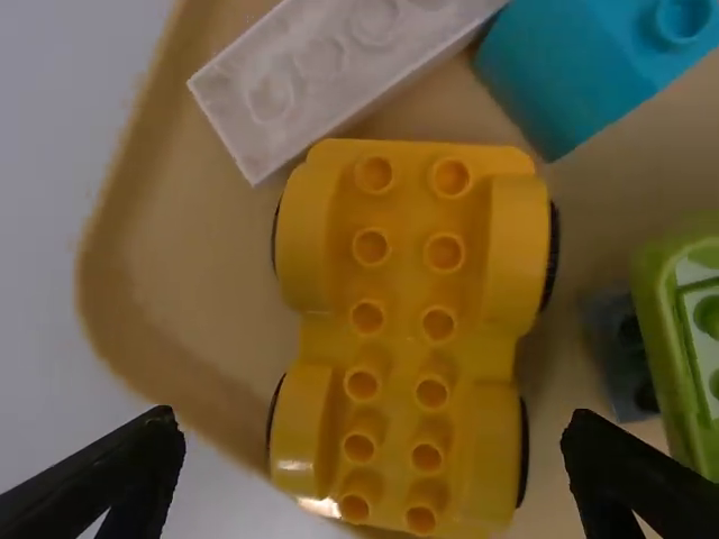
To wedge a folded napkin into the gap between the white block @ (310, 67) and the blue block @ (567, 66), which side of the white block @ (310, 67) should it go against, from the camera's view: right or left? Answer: Right
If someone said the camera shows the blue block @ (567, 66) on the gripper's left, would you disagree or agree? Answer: Disagree
